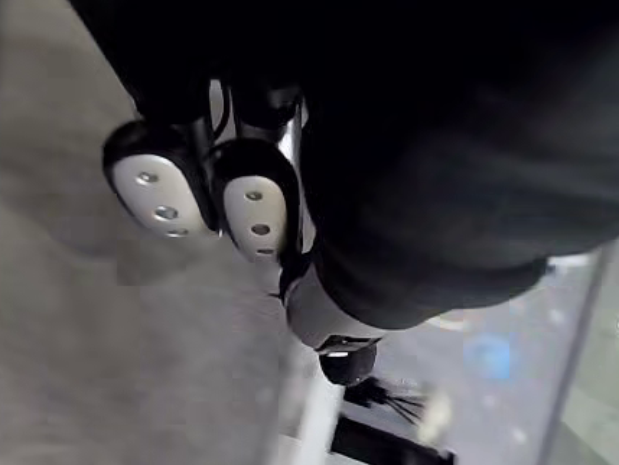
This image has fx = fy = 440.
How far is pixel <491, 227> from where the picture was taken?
0.067 m.
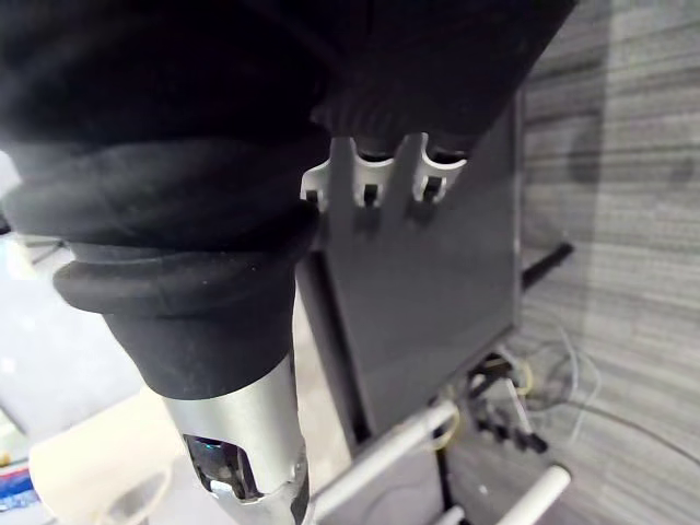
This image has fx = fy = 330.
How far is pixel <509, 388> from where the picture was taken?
0.955 m.
